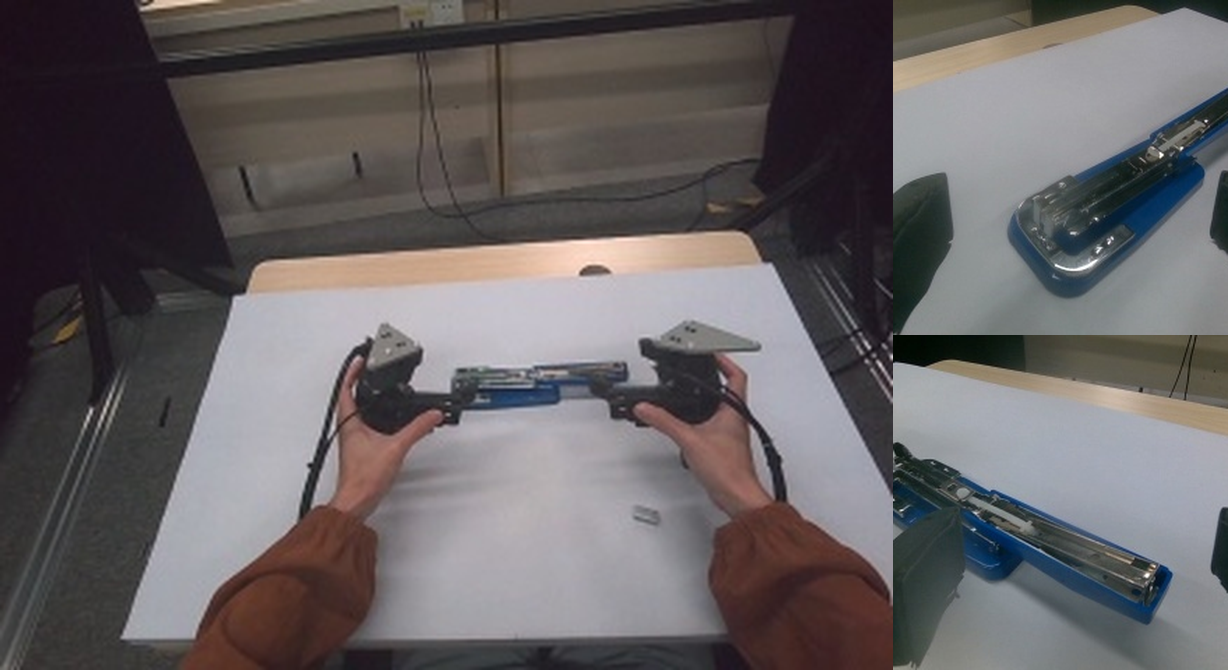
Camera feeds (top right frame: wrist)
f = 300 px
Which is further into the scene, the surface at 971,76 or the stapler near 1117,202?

surface at 971,76

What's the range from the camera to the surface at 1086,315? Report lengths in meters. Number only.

0.144

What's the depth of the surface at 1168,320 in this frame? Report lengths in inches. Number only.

5.8

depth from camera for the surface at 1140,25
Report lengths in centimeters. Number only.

41.1

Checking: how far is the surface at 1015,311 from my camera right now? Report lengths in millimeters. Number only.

143

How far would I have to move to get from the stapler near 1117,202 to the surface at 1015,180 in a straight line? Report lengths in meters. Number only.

0.071

